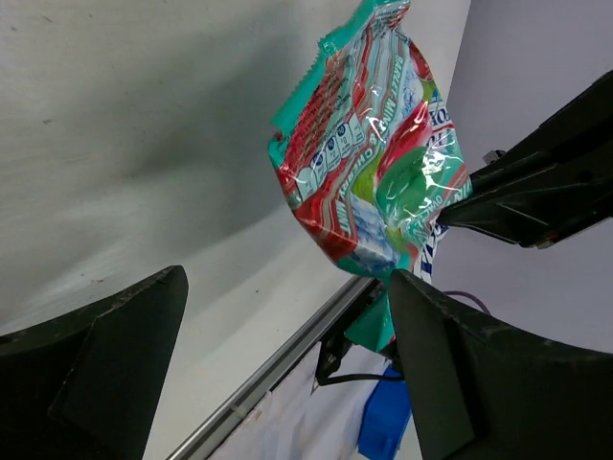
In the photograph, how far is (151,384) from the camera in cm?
11.7

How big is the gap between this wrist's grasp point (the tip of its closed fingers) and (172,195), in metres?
0.072

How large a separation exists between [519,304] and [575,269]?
112mm

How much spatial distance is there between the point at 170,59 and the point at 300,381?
35.1 cm

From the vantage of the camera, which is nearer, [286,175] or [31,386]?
[31,386]

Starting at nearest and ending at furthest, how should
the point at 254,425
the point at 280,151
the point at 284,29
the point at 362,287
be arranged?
the point at 280,151, the point at 284,29, the point at 254,425, the point at 362,287

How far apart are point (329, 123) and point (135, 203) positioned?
91mm

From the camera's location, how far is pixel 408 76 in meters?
0.168

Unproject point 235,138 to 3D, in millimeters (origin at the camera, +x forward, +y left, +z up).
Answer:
(203, 35, 51)

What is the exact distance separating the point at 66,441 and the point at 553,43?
65.9 centimetres

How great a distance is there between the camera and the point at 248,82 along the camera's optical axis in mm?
198

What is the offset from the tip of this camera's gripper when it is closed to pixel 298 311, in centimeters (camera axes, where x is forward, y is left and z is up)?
(20.1, -0.4, -5.6)

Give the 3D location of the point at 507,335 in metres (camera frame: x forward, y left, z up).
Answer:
(0.079, -0.044, -0.022)

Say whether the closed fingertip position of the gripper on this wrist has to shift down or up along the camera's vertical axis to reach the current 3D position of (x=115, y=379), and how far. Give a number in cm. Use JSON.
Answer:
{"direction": "down", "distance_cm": 2.0}

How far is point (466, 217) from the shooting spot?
22.8 centimetres

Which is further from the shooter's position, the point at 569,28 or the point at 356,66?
the point at 569,28

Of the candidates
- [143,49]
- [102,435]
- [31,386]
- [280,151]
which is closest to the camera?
[31,386]

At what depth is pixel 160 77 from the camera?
0.505ft

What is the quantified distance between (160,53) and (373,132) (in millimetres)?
92

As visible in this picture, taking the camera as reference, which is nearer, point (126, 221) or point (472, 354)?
point (472, 354)

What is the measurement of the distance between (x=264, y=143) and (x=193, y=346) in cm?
13.2

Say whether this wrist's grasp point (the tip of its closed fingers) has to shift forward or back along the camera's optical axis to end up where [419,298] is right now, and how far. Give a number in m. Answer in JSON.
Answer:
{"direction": "back", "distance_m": 0.038}

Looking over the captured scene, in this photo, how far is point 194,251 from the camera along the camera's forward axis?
20.5 cm

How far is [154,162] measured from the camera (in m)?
0.165

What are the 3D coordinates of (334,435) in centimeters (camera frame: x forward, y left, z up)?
(65.5, -6.2, -35.4)

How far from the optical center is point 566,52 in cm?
50.5

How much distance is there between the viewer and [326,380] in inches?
19.18
